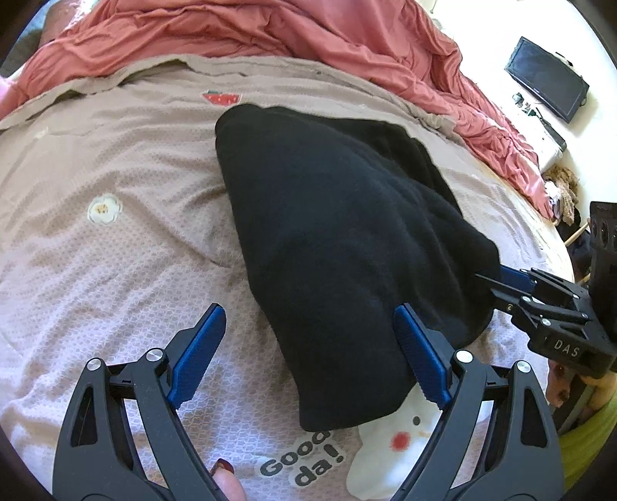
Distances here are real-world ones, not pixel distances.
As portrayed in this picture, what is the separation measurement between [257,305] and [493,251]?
0.183 meters

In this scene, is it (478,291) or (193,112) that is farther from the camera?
(193,112)

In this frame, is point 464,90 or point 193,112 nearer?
point 193,112

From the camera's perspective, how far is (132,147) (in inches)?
7.09

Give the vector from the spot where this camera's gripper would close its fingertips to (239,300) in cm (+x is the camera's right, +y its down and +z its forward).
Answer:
(-4.3, 0.0, 1.3)

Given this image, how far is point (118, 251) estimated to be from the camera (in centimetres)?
12.7

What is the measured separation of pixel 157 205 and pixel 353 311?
0.161 m

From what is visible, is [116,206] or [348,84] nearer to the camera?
[116,206]

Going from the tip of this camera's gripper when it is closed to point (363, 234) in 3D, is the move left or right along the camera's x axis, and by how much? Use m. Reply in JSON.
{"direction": "right", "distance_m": 0.028}

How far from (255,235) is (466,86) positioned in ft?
3.122

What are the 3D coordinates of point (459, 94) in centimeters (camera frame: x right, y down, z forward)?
(52.8, -52.8, 58.0)

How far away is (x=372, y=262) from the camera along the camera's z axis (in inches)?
4.36

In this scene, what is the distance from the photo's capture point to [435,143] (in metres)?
0.417

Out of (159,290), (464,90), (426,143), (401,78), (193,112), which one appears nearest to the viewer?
(159,290)

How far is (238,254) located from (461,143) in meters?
0.641

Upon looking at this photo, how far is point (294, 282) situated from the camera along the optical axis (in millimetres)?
105

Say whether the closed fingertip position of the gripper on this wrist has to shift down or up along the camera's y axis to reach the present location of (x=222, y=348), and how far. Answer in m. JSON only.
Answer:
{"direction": "down", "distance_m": 0.024}

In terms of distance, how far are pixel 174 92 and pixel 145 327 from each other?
12.45 inches

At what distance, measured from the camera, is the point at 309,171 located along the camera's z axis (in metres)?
0.131

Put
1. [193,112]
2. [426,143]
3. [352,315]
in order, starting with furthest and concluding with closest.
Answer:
[426,143]
[193,112]
[352,315]

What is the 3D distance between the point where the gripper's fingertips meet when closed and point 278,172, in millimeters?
80

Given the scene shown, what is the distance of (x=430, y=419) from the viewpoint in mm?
115

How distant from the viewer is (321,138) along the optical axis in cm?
14.7

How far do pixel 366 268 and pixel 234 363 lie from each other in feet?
0.290

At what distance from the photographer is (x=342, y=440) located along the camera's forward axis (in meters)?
0.100

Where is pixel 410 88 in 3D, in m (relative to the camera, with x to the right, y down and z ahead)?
(0.245, -0.375, 0.438)

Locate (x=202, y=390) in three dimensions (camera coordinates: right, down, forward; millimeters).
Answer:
(-55, 76, 99)
